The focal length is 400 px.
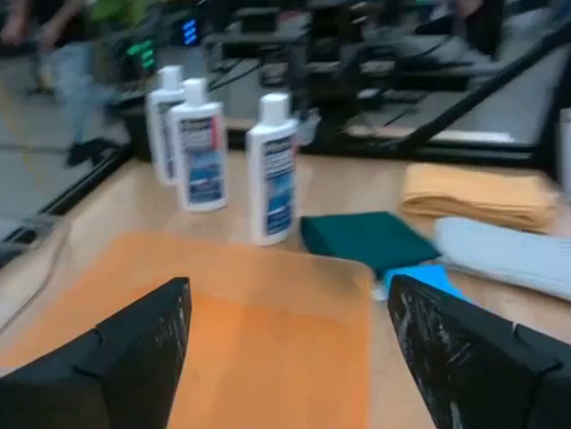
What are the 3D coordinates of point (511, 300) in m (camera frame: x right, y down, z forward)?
(0.232, 0.089, 0.424)

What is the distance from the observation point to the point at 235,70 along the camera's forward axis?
1.17 meters

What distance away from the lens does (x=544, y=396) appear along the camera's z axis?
0.198ft

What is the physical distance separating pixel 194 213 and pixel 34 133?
341.6cm

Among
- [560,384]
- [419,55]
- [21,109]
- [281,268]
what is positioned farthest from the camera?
[21,109]

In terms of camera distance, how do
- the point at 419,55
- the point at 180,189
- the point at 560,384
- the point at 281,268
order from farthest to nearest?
the point at 419,55
the point at 180,189
the point at 281,268
the point at 560,384

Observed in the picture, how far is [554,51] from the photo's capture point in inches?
24.29

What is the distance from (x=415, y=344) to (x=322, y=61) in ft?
1.63

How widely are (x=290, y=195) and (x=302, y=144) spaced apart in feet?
0.93

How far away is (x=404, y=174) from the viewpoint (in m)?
0.68

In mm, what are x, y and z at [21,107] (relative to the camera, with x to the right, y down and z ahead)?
(-2698, -1092, 3802)

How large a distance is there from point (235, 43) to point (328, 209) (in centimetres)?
73.6

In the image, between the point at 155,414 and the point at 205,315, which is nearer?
the point at 155,414

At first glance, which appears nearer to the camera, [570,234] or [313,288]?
[313,288]

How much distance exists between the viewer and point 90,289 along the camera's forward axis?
34.9cm

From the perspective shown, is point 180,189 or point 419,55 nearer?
point 180,189

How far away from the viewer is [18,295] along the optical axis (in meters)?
0.41

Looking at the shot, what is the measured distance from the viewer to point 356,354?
0.36 meters

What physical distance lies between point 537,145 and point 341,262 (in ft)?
1.69

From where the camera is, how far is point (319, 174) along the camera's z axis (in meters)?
0.67

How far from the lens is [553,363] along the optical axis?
64mm

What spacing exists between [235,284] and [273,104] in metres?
0.19

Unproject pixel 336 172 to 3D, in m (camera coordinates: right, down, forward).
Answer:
(0.085, -0.071, 0.681)
